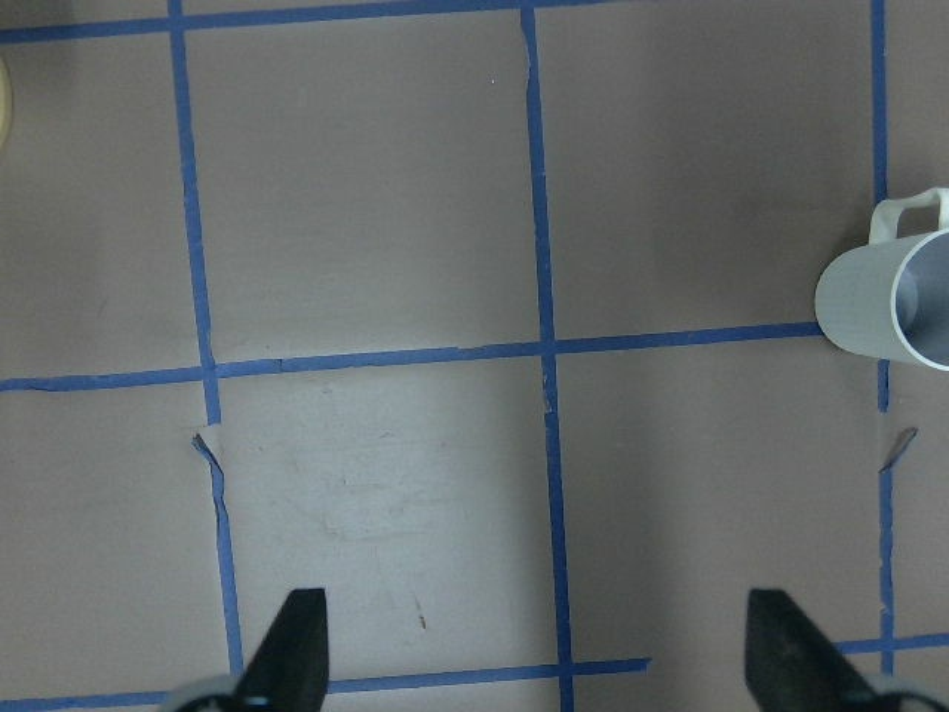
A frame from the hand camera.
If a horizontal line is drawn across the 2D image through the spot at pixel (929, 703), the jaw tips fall above it.
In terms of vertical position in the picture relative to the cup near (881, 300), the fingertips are further down.
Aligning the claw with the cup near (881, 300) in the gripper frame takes 223 millimeters to the right and 66 millimeters up.
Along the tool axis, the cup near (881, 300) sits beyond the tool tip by 248 millimeters.
